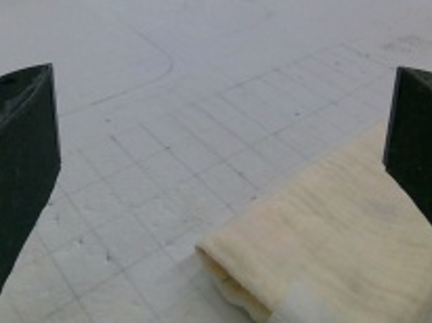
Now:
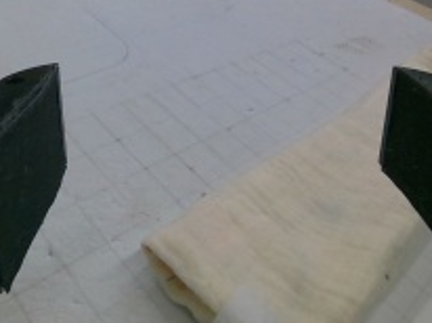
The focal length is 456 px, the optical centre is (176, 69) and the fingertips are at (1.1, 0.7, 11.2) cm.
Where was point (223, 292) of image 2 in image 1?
[278, 291]
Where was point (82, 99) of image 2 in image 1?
[131, 111]
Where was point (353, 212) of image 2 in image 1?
[409, 211]
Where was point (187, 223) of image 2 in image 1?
[239, 225]
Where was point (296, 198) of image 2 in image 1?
[349, 198]
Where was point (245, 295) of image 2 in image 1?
[301, 294]
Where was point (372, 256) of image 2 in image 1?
out of view
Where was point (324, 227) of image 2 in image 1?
[379, 226]
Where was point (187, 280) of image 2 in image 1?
[242, 279]
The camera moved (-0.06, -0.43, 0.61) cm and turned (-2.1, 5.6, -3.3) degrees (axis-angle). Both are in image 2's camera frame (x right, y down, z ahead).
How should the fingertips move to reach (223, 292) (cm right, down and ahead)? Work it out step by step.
In image 1: (278, 291)
Lens distortion: small
With the camera's turn undone = (278, 291) rotated by (2.1, -5.6, 3.3) degrees = (219, 272)
Shift in y = 272 - 292 = -20 px
Pixels from centre = 272 - 69 = 203 px
Depth = (focal length * move down - pixels from centre * move ahead) / shift = (456 * (-0.43) - 203 * 0.61) / (-20) = (-196.08 - 123.83) / (-20) = -319.91 / (-20) = 16.0 cm
Right of the camera = (x - centre x) * depth / focal length = (223 - 176) * 16.0 / 456 = 1.6 cm
Down from the camera = (y - centre y) * depth / focal length = (292 - 69) * 16.0 / 456 = 7.8 cm
Offset = (right, down, depth) - fingertips = (1.6, 7.8, 16.0) - (1.1, 0.7, 11.2) = (0.5, 7.1, 4.8) cm
Between the fingers? no
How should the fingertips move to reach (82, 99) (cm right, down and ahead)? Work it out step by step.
In image 1: (131, 111)
Lens distortion: small
With the camera's turn undone = (131, 111) rotated by (2.1, -5.6, 3.3) degrees = (84, 91)
Shift in y = 91 - 99 = -8 px, too small to triangulate
Estimated depth: about 25.9 cm
Right of the camera = (x - centre x) * depth / focal length = (82 - 176) * 25.9 / 456 = -5.3 cm
Down from the camera = (y - centre y) * depth / focal length = (99 - 69) * 25.9 / 456 = 1.7 cm
Offset = (right, down, depth) - fingertips = (-5.3, 1.7, 25.9) - (1.1, 0.7, 11.2) = (-6.4, 1.0, 14.7) cm
Between the fingers? no
